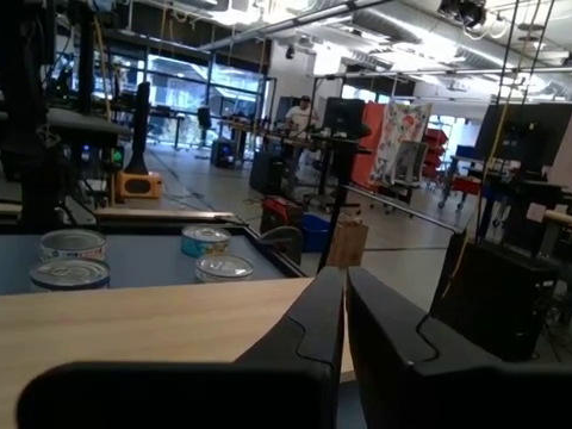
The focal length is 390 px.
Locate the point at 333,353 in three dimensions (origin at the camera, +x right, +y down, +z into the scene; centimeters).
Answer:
(0.8, 2.2, 6.1)

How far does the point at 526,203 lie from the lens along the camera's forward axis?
2.65 m

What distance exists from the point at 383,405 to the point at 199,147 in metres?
5.16

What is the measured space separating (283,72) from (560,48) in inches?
139.13

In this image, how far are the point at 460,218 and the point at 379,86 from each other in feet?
6.61

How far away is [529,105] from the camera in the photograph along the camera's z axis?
250.4cm

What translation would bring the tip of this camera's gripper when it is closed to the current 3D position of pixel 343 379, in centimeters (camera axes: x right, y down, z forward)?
(3.6, 12.9, 23.6)

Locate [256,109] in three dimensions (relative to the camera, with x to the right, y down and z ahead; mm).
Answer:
(-363, -1335, 4956)

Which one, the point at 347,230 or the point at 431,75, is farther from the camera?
the point at 431,75

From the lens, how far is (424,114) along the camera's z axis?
446.7 centimetres

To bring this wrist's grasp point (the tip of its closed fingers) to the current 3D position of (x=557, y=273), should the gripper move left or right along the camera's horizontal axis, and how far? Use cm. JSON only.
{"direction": "right", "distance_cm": 145.1}

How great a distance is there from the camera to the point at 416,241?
4.03 meters

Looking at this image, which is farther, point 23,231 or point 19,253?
point 23,231

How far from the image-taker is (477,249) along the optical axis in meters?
2.19

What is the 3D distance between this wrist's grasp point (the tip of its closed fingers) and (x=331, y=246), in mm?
2920

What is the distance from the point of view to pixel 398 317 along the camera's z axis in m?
0.07

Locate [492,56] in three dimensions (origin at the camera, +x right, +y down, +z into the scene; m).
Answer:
(2.694, -2.056, 4.913)

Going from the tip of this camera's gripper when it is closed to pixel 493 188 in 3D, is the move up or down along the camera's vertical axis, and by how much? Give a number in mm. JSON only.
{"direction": "up", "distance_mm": 201}

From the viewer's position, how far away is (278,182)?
4.63 meters

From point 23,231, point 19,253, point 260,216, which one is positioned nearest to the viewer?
point 19,253

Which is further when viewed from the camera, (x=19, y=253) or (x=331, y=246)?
(x=331, y=246)

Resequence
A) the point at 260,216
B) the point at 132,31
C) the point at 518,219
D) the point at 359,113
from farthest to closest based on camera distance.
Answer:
the point at 132,31, the point at 359,113, the point at 260,216, the point at 518,219

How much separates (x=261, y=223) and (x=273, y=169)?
134.1cm

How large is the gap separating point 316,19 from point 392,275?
132.81 inches

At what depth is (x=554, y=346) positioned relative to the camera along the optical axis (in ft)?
7.14

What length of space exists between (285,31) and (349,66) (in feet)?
2.99

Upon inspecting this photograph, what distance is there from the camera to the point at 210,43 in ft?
15.75
